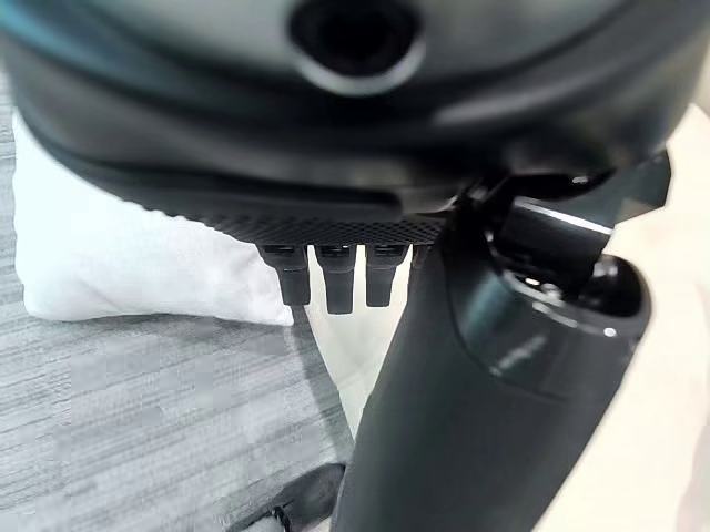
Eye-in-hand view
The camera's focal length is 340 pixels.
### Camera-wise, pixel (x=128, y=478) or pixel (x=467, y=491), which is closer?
pixel (x=467, y=491)

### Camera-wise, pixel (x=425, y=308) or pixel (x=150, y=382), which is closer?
pixel (x=425, y=308)

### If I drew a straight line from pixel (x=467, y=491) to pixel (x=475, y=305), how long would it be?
4.2cm

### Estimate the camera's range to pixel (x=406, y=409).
8.0cm

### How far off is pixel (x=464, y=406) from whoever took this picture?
7.0cm

